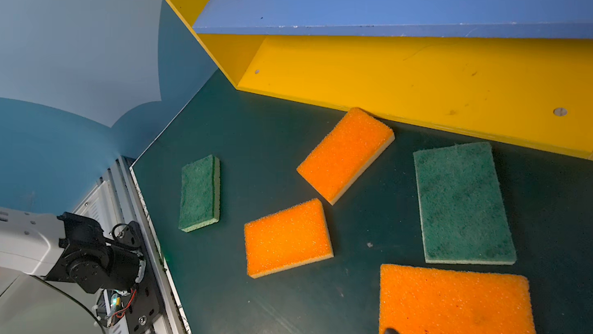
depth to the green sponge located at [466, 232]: 27 cm
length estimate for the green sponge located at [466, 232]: 12 cm
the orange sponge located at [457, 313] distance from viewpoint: 25 cm
